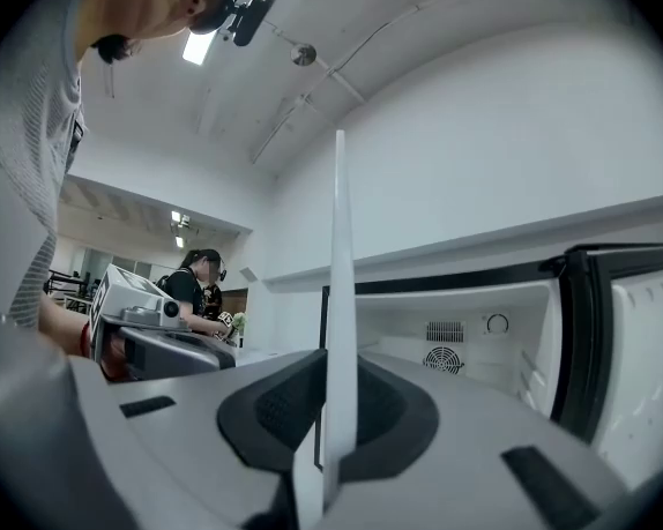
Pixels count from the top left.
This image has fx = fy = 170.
Operator: Could you tell me how far apart the spot at (263,322) and the spot at (490,232) really are, in centimetres? Number only.
Robot: 225
Operator: Depth to the spot at (490,232), please. In centimetres, please. Number only.
Robot: 58
Operator: how far between the spot at (328,229) and the spot at (260,148)
In centimetres, please. Number only.
Robot: 176
Operator: From where the camera stands, is the spot at (387,285) or the spot at (260,148) closer?
Robot: spot at (387,285)
